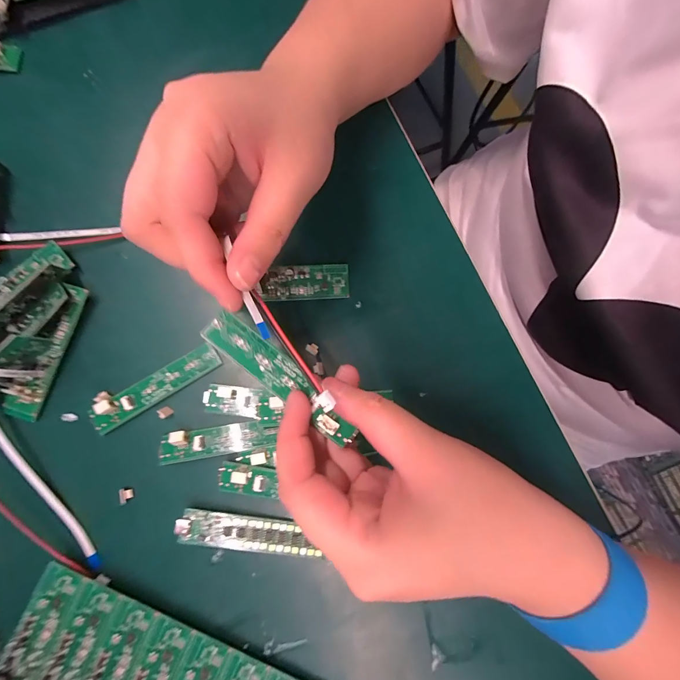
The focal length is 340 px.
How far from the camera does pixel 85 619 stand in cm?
17.9

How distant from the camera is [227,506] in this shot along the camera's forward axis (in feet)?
0.646

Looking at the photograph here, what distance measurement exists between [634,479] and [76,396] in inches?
26.60

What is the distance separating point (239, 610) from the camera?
19.0 centimetres

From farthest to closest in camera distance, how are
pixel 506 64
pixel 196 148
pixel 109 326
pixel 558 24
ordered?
pixel 506 64, pixel 109 326, pixel 558 24, pixel 196 148

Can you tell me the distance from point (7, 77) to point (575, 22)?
15.28 inches

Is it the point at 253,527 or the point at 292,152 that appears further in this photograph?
the point at 253,527

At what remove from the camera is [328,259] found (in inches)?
9.40

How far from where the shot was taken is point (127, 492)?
0.655 feet

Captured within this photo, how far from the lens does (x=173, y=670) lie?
0.577ft

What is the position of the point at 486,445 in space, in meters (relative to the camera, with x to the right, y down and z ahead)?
(0.087, 0.062, 0.198)

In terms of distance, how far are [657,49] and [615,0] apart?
0.034 metres

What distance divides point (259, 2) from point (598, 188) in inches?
11.99

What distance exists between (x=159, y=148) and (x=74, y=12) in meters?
0.279

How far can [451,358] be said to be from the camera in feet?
0.732

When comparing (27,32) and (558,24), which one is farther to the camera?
(27,32)

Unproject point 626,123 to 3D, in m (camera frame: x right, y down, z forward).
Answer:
(0.140, -0.106, 0.164)

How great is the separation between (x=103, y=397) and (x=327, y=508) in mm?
170

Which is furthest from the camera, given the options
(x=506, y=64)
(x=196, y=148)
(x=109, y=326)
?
(x=506, y=64)

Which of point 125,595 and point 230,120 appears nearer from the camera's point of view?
point 230,120

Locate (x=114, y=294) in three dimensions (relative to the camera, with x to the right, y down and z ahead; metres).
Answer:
(-0.155, -0.031, 0.231)

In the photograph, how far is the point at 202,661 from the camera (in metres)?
0.177

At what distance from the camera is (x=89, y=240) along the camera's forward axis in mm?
232
